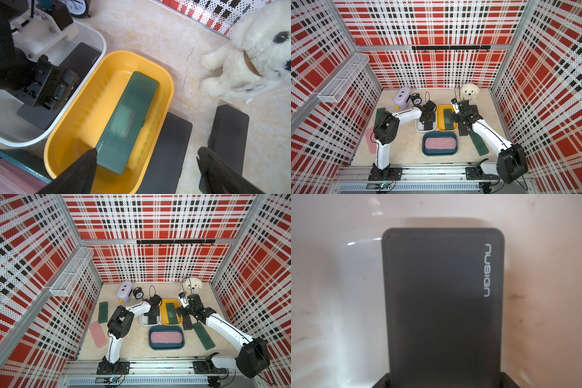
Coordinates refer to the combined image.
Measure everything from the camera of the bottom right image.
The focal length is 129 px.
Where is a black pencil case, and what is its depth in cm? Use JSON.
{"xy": [442, 313], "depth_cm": 7.4}
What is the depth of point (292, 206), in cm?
7.5
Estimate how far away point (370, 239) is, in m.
0.09
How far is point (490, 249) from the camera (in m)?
0.07
